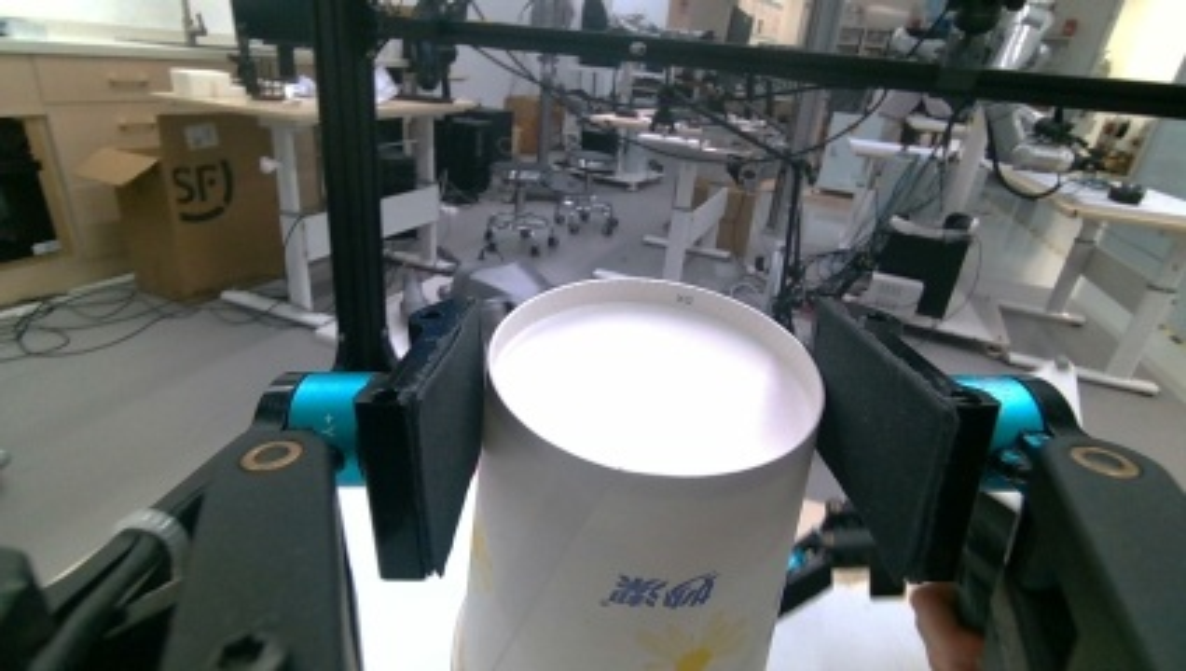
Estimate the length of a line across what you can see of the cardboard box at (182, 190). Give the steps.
True span ≈ 62.9 cm
Edge pixels: (160, 116), (215, 295)
Apparent span = √((215 − 160)² + (295 − 116)²) = 187 px
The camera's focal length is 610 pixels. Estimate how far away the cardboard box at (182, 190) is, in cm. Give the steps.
Distance = focal length × true span / apparent span = 610 × 62.9 / 187 = 205.2 cm
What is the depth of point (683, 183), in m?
2.523
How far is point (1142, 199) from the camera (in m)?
2.178
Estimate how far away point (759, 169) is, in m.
1.430
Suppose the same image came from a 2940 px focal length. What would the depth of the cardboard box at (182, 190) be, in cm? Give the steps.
Distance = focal length × true span / apparent span = 2940 × 62.9 / 187 = 988.9 cm
